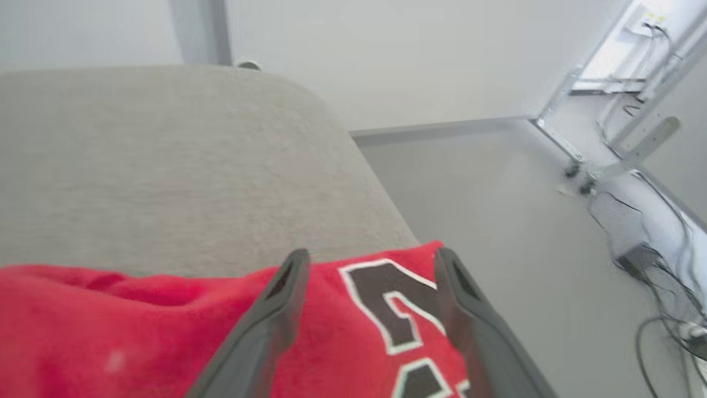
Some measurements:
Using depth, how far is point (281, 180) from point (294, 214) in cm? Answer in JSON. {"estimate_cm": 3.4}
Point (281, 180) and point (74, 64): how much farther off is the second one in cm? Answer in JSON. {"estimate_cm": 14.3}
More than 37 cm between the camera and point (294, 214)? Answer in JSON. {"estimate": false}
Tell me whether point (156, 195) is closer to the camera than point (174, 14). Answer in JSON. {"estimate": true}
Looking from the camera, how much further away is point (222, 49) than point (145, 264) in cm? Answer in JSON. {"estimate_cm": 30.0}
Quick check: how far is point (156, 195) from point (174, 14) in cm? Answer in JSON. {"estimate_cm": 32.1}
